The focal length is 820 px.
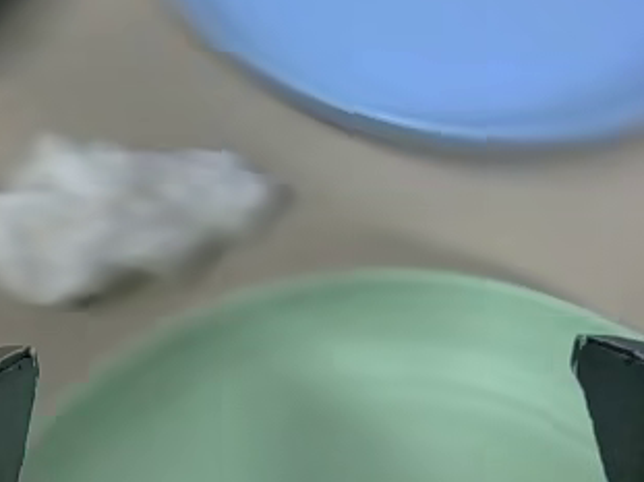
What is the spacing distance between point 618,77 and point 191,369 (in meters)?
0.149

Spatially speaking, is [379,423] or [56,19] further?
[56,19]

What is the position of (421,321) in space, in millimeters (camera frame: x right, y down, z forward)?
(22, 19, 191)

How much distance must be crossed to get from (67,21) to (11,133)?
4.5cm

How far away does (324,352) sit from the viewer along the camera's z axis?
0.186 m

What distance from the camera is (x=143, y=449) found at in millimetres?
167

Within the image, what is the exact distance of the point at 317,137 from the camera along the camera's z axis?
22.0 centimetres

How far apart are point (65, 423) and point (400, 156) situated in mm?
112

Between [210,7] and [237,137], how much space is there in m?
0.048

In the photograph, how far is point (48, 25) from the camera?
231mm

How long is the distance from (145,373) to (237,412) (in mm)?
22

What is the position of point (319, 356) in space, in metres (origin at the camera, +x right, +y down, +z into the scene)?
(-0.001, 0.026, 0.185)

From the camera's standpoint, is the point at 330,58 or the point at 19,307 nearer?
the point at 19,307

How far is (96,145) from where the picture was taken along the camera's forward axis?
20.5cm

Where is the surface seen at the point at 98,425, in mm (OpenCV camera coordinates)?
(-47, 39, 165)

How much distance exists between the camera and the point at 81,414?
0.163 metres

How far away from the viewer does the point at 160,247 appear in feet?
0.627

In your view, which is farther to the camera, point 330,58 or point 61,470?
point 330,58

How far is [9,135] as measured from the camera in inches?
8.06

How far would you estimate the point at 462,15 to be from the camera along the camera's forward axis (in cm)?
25.0

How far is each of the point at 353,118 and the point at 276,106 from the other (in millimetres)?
21
